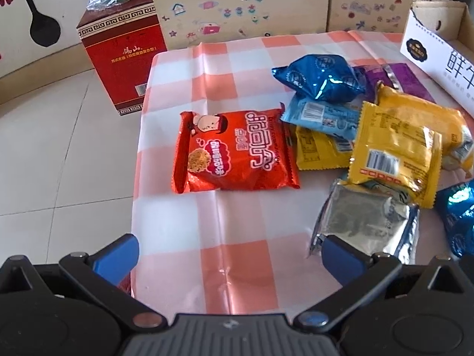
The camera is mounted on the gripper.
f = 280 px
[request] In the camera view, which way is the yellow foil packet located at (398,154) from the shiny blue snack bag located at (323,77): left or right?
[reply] right
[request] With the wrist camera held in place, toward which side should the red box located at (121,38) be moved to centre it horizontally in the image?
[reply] right
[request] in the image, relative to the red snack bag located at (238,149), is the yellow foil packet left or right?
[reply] right
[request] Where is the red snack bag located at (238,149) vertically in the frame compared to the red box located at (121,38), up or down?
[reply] down
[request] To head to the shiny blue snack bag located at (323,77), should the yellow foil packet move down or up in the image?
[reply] up
